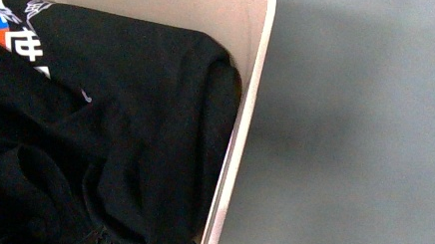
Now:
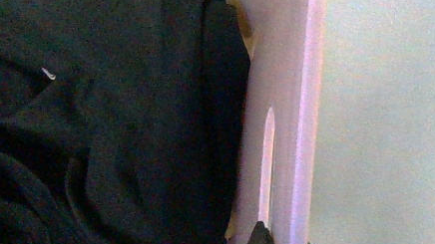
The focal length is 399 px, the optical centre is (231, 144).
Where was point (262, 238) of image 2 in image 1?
on the gripper
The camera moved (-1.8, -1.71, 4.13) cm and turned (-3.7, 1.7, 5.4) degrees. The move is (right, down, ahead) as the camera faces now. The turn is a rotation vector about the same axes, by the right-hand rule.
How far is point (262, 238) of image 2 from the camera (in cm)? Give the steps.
In image 1: it moves with the camera, so can't triangulate
Estimated depth ~ 8.8 cm
